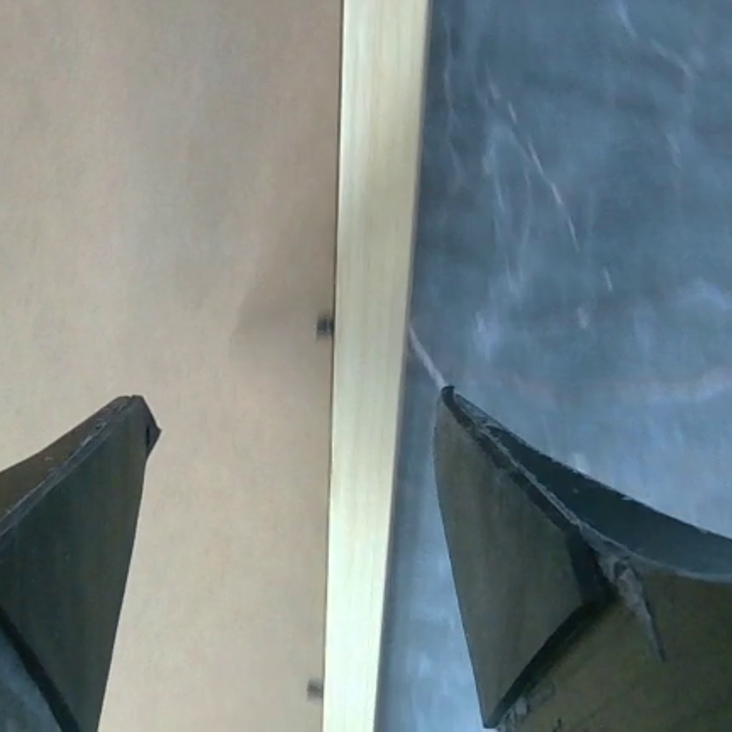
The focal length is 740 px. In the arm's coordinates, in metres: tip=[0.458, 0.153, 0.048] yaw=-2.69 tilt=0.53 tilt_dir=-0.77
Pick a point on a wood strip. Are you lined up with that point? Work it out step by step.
Wood strip: pixel (392, 177)
Spot straight below the gripper: (314, 348)
Gap right in the picture: about 0.017 m
Gap up in the picture: about 0.044 m
Picture right, in the arm's axes = (cos(yaw), sin(yaw)) = (cos(-2.69), sin(-2.69)) = (-0.900, -0.436)
Picture up, in the arm's axes = (-sin(yaw), cos(yaw)) = (0.436, -0.900)
Move = gap right * picture right + gap up * picture up = 0.017 * (-0.900, -0.436) + 0.044 * (0.436, -0.900) = (0.004, -0.047) m
Goal = tip + move = (0.458, 0.153) + (0.004, -0.047) = (0.462, 0.106) m
Distance to move = sqrt(0.004^2 + (-0.047)^2) = 0.047 m
Lined up (within 0.02 m)? 0.047 >= 0.02, so no
